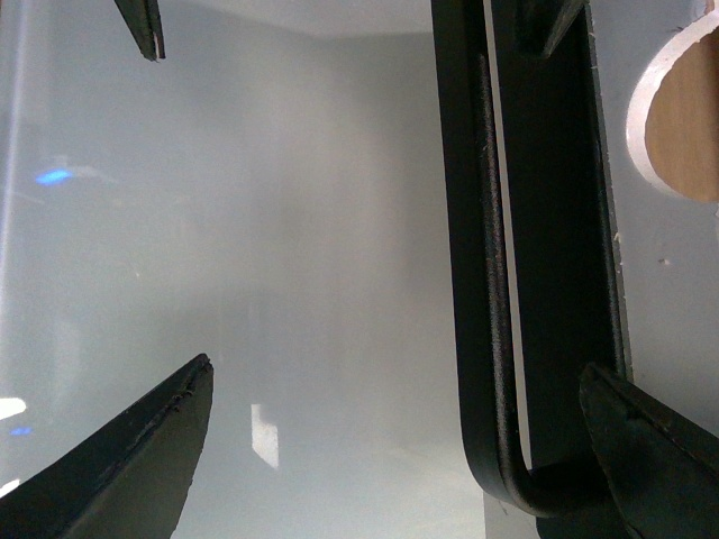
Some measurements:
Input: How far in the gripper's pointing direction does the notch near (684, 124) lie beyond the fingertips?
Options: 10.6 inches | 5.9 inches
Output: 5.9 inches
Input: Give the horizontal offset in the image from the fingertips to the notch near (684, 124).
Options: left 5.9 inches | right 5.9 inches
Output: right 5.9 inches
Input: Camera frame question: should the TCP go up or down to point at the notch near (684, 124)?
Options: up | down
Output: up
